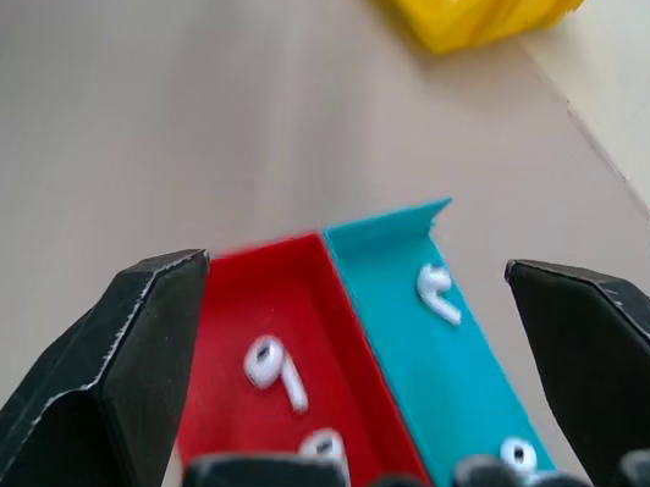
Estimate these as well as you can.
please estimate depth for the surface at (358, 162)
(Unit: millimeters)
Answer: 261 mm.
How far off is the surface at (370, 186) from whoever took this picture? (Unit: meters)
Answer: 0.256 m.
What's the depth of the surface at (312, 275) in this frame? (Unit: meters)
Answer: 0.191 m.
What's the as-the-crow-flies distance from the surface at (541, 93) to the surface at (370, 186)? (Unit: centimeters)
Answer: 17.5 cm.
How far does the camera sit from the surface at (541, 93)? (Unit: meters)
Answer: 0.341 m.
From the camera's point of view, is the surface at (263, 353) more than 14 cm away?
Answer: Yes.
